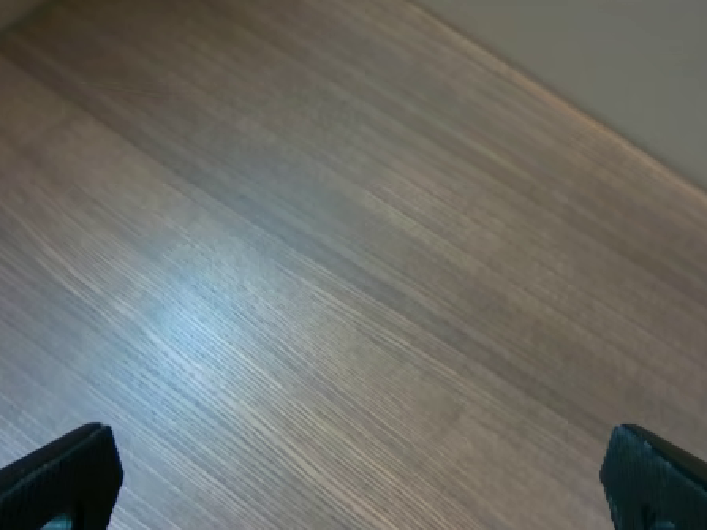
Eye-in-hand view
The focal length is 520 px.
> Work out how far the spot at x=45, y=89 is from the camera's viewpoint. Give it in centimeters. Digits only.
41.0
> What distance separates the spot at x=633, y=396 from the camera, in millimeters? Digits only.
358
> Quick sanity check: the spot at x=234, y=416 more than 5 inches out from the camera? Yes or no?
yes
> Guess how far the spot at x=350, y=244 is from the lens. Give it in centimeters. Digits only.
38.3
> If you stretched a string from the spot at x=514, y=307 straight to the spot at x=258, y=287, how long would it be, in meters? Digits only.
0.187
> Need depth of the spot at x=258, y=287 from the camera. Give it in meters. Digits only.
0.364
